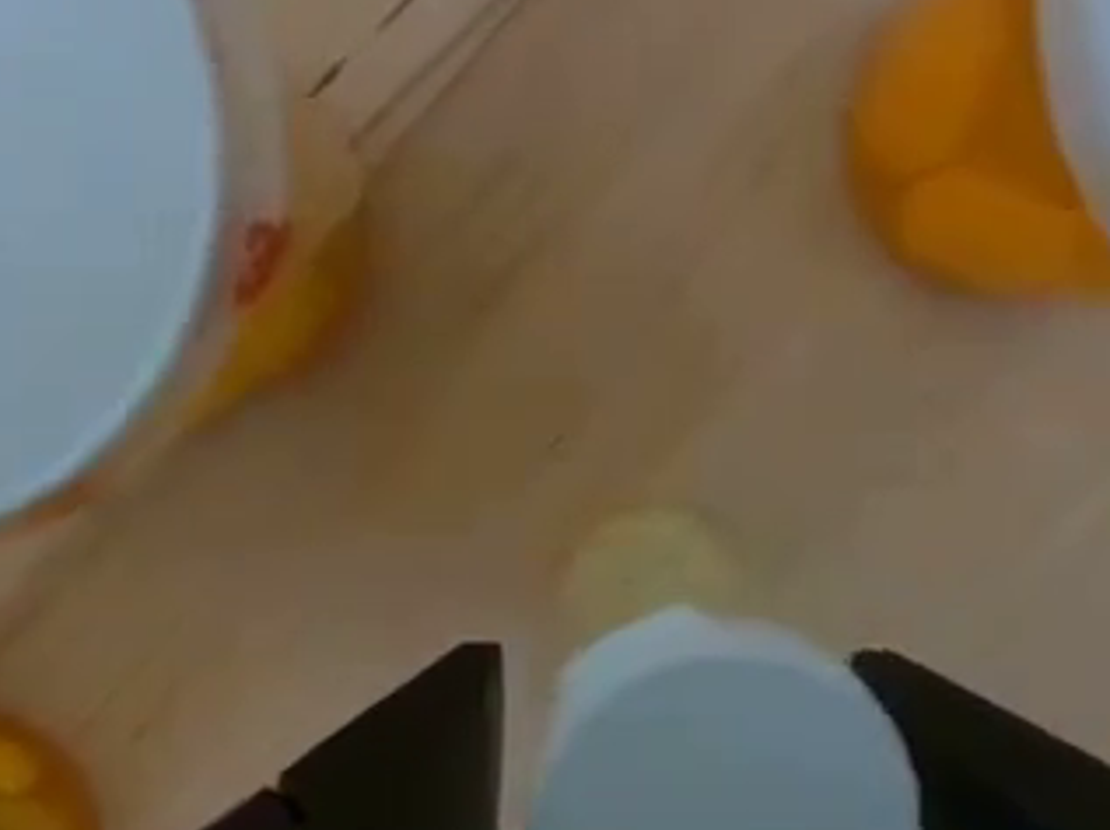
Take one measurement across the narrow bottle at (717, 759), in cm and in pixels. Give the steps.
Physical span ≈ 2.3 cm
Opposite edges: (547, 732), (917, 791)
Span in the image = √((917 - 547)² + (791 - 732)²) = 375 px
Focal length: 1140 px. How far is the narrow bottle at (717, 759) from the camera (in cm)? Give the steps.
Depth = focal length × physical span / span in the image = 1140 × 2.3 / 375 = 7.0 cm
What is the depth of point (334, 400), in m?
0.12
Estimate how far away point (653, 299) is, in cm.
12.5
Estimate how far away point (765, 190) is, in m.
0.12
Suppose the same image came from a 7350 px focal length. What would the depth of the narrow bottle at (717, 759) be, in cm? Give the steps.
Depth = focal length × physical span / span in the image = 7350 × 2.3 / 375 = 45.1 cm
